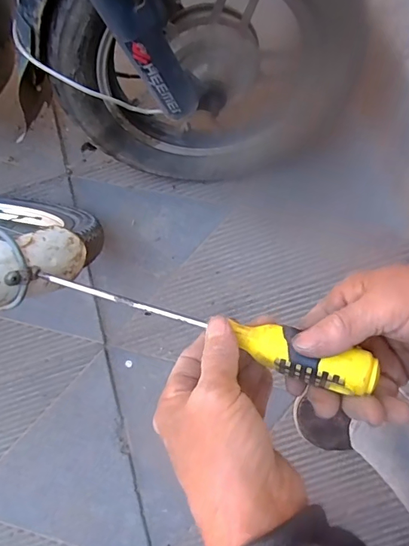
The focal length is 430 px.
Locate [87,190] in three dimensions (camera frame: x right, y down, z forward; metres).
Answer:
(-0.188, -0.133, 0.688)

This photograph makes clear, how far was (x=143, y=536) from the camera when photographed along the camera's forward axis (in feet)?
1.794

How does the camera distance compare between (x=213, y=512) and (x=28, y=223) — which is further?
(x=28, y=223)

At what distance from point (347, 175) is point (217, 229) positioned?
0.691 feet

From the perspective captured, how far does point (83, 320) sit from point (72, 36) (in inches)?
14.76

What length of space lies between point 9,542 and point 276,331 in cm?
51.6

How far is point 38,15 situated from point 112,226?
0.318m

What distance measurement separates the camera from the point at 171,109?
1.527ft

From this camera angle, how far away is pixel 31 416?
0.602m

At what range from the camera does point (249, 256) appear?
64.8 centimetres

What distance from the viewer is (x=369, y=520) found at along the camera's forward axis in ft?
1.752

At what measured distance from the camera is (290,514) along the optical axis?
202 mm

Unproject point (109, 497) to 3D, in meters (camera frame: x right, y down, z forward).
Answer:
(-0.124, 0.293, 0.568)

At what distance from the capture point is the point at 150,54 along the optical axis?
1.313ft

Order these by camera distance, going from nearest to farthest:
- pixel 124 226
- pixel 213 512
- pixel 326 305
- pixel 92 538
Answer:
pixel 213 512 < pixel 326 305 < pixel 92 538 < pixel 124 226

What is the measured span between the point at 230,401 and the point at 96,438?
0.428 m

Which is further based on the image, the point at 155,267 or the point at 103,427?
the point at 155,267

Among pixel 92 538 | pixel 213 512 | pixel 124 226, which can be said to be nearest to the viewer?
pixel 213 512

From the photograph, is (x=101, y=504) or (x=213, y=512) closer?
(x=213, y=512)

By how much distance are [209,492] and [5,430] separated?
1.641 feet

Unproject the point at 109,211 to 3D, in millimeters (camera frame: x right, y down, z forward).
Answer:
(-150, -98, 676)

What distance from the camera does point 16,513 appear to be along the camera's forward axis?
22.49 inches

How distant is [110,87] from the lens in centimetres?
50.2
